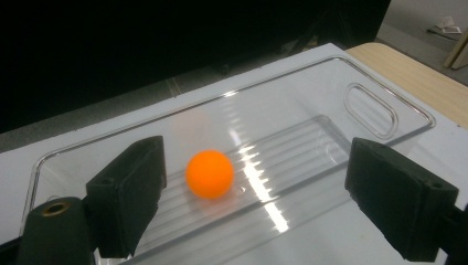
- Planning a pinch grasp on the orange ball: how wide is it? In mm, please. Reply in plain English.
- The width across the orange ball works out to 38 mm.
